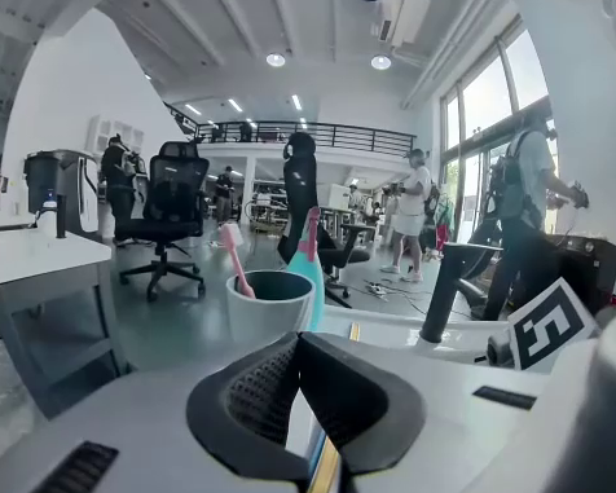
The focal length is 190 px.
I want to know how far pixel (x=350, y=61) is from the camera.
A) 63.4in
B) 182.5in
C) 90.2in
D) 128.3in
B)

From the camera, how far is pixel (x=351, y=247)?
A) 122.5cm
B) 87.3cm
A)

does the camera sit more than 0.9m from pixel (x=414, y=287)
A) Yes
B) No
A)

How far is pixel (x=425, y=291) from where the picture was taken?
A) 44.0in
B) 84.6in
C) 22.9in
B)

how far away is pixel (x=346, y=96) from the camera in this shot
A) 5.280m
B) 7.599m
A)

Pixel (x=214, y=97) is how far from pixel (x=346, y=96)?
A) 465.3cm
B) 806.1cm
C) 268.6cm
A)

